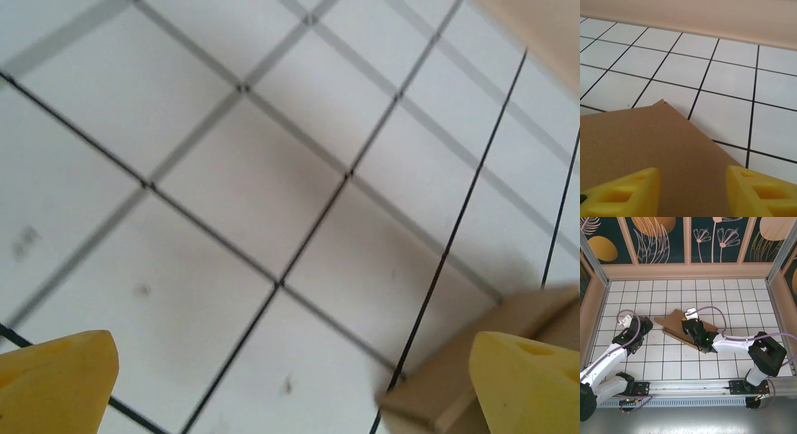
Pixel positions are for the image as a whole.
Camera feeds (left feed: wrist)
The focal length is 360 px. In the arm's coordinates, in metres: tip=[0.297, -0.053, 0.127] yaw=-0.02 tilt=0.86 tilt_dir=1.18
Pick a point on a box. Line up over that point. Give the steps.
Box: at (435, 398)
Going straight down, the gripper lands at: (207, 343)
Offset right in the image ~ 0.123 m
Offset up in the image ~ -0.030 m
Image right, in the arm's axes = (cos(yaw), sin(yaw)) = (cos(-0.02), sin(-0.02)) = (1.000, -0.020)
Image up, in the arm's axes = (-sin(yaw), cos(yaw)) = (0.020, 1.000)
Move = offset right * image right + offset up * image up = 0.123 * (1.000, -0.020) + (-0.030) * (0.020, 1.000) = (0.122, -0.032) m
Target = tip + move = (0.297, -0.053) + (0.122, -0.032) = (0.419, -0.085) m
Length of the move = sqrt(0.122**2 + (-0.032)**2) = 0.126 m
Lined up to begin with (within 0.02 m)? 0.126 >= 0.02, so no
